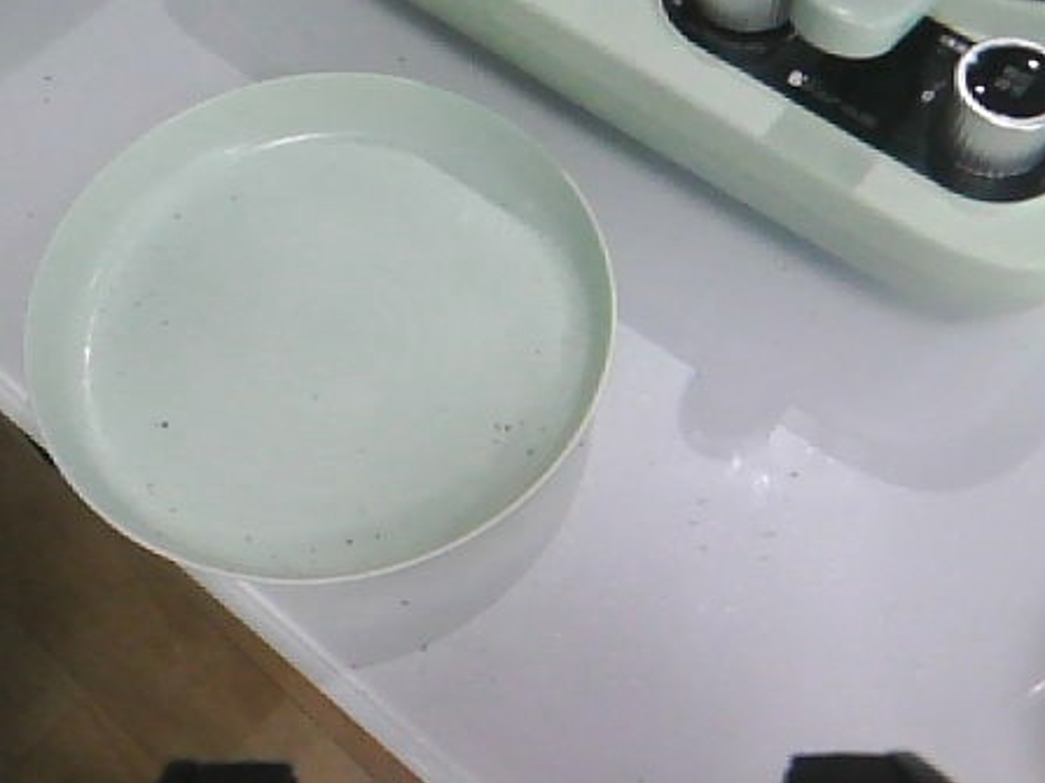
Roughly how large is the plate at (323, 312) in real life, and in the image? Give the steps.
Real span ≈ 18.6 cm
Edges: (26, 327), (613, 327)
Apparent span = 613 - 26 = 587 px
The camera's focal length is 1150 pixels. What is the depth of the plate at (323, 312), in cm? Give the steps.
Depth = focal length * real span / apparent span = 1150 * 18.6 / 587 = 36.4 cm
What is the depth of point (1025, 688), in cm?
33.7
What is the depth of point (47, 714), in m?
1.162
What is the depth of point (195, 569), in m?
0.352
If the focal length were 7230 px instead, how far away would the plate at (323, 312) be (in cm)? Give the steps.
Depth = focal length * real span / apparent span = 7230 * 18.6 / 587 = 229.1 cm
